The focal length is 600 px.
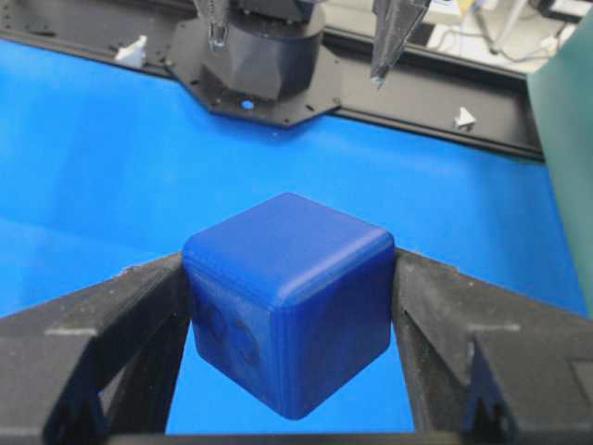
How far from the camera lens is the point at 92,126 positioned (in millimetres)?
582

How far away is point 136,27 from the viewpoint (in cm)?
70.4

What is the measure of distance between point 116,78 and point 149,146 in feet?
0.318

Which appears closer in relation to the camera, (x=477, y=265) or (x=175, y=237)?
(x=175, y=237)

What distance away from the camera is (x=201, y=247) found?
14.1 cm

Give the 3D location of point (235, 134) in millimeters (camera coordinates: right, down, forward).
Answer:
(-60, -99, 622)

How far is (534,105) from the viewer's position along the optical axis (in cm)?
76.1

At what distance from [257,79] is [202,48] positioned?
0.081 metres

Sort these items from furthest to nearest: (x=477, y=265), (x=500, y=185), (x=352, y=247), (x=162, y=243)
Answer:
(x=500, y=185), (x=477, y=265), (x=162, y=243), (x=352, y=247)

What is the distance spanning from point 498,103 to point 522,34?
1.629 meters

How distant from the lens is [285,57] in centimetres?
61.5

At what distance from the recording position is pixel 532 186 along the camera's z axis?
26.88 inches

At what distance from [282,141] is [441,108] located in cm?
22.1

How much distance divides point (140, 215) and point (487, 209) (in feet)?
1.184

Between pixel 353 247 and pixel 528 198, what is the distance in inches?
23.13

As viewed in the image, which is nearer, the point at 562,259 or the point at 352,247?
the point at 352,247

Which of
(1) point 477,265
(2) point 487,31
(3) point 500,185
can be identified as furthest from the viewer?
(2) point 487,31

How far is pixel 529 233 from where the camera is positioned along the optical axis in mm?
641

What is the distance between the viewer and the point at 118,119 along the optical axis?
59.5cm

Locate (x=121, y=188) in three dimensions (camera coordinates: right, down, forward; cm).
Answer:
(-15.7, -3.8, 54.9)

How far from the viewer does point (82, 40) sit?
26.13 inches

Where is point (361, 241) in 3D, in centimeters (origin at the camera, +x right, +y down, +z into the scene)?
(1.6, 0.3, 14.1)
